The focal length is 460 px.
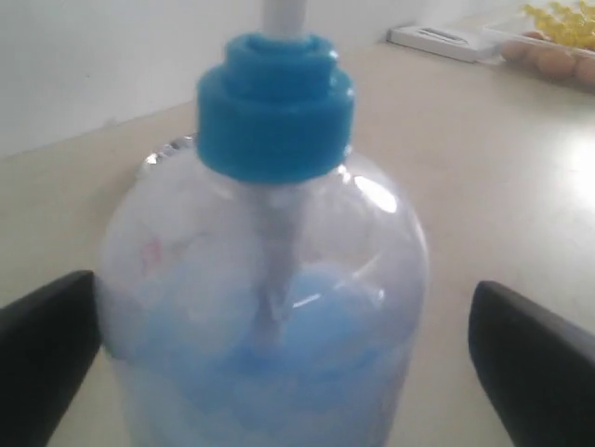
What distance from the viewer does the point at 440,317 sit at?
331 millimetres

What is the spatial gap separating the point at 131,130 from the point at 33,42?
0.153 m

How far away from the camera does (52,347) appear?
99 mm

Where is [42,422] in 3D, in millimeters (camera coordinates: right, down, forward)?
(-53, 46, 97)

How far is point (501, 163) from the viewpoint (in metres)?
0.534

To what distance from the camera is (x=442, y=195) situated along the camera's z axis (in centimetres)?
47.4

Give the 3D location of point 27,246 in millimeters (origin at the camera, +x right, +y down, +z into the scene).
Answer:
(-232, 37, 399)

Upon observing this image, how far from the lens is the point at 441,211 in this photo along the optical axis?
0.447 meters

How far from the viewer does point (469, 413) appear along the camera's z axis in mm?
268

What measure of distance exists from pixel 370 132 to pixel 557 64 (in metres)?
0.421

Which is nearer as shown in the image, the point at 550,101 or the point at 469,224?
the point at 469,224

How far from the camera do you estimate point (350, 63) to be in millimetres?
881

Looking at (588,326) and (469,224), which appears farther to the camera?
(469,224)

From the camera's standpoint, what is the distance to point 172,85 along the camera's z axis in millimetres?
629

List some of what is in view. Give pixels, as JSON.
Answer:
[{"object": "blue collar", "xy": [275, 106]}]

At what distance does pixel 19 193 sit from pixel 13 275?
138 mm

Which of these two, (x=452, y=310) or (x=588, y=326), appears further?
(x=452, y=310)

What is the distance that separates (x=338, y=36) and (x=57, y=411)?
2.793ft
